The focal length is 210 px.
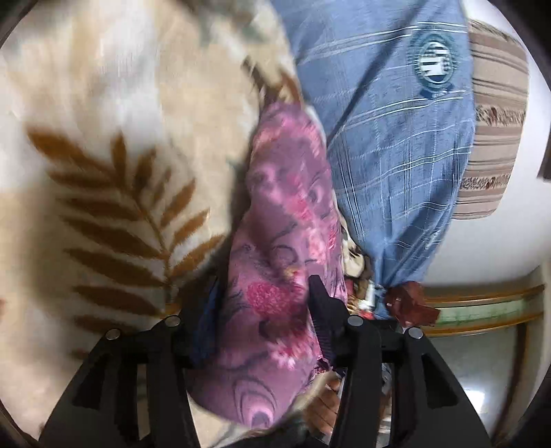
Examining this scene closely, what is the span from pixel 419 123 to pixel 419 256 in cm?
56.1

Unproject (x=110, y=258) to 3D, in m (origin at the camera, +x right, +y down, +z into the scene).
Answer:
(-0.068, 0.014, 0.075)

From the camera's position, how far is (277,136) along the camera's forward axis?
6.28 inches

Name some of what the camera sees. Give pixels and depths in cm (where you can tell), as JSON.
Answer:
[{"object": "striped pillow", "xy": [496, 131]}, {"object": "purple floral garment", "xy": [286, 221], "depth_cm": 12.0}, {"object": "blue checked pillow", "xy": [389, 114], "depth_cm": 30.6}]

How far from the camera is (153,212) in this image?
95 mm

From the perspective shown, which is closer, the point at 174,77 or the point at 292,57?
the point at 174,77

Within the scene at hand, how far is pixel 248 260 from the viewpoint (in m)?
0.11

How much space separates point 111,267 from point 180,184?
58mm

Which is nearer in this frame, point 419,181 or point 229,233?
point 229,233

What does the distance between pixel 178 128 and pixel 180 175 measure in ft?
0.10

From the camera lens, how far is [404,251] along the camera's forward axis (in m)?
0.61

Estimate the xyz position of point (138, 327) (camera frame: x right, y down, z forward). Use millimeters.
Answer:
(-63, 51, 82)

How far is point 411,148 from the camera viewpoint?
0.36 m

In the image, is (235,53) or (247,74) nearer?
(235,53)

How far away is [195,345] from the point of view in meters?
0.07

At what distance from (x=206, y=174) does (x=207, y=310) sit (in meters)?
0.08

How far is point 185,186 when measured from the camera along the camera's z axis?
113 millimetres

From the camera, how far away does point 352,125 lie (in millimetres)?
330
